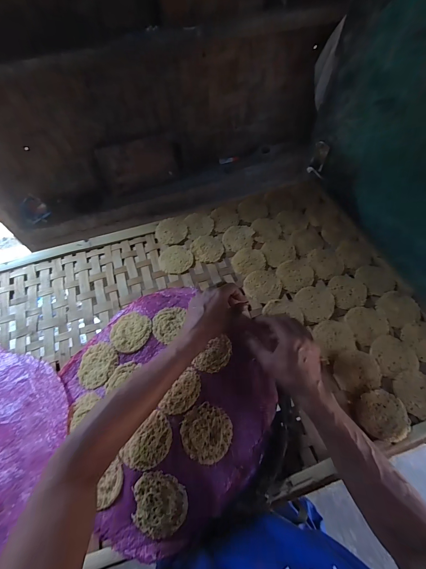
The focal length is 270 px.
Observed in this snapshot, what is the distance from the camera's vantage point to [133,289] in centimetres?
60.7

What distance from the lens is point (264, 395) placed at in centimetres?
45.6

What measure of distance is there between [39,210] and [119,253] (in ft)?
1.405

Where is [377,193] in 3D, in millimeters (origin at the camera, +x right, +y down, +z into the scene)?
(384, -212, 632)

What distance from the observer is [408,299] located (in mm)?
550

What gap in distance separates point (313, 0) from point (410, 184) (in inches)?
21.97

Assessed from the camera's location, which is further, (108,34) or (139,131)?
(139,131)

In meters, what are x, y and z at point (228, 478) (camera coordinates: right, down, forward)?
(0.023, 0.279, 0.390)

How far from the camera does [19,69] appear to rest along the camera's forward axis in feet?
2.017

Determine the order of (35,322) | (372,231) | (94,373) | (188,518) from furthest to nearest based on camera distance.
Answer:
(372,231) → (35,322) → (94,373) → (188,518)

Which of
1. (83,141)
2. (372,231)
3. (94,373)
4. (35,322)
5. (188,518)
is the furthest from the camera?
(83,141)

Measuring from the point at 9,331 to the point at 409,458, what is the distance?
1528 millimetres

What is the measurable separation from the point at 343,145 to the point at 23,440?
0.881 meters

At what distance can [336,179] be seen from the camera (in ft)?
2.292

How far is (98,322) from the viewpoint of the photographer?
57.0cm

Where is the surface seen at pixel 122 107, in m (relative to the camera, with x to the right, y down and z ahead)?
(-0.250, -0.489, 0.749)

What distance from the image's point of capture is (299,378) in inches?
15.18

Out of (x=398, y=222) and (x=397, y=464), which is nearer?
(x=398, y=222)

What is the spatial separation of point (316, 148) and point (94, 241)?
60.9cm

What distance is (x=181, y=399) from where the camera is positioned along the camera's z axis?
437 mm

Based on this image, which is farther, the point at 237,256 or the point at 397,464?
the point at 397,464

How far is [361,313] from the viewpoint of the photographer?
543 mm

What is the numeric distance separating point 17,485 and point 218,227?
0.609m
